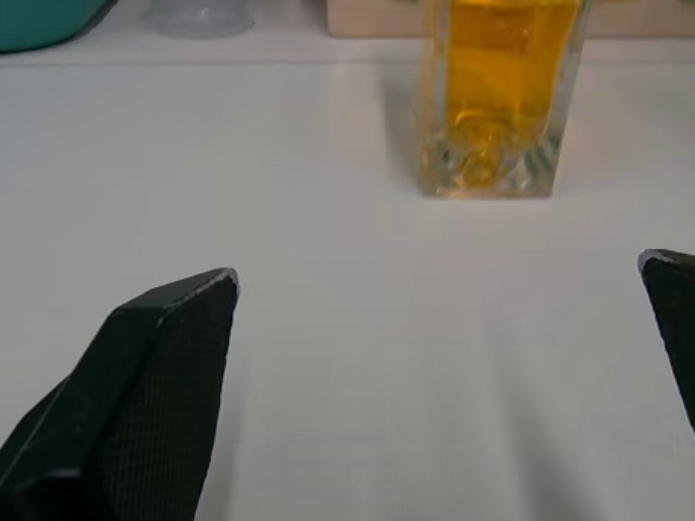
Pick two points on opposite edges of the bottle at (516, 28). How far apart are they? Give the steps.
True span ~ 5.5 cm
Edges: (428, 14), (583, 39)
Apparent span = sqrt((583 - 428)**2 + (39 - 14)**2) = 157 px
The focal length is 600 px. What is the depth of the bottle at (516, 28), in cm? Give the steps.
Distance = focal length * true span / apparent span = 600 * 5.5 / 157 = 21.0 cm
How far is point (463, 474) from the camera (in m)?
0.139
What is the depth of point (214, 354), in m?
0.089
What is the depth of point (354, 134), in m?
0.284
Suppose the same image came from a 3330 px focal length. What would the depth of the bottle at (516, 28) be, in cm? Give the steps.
Distance = focal length * true span / apparent span = 3330 * 5.5 / 157 = 116.7 cm
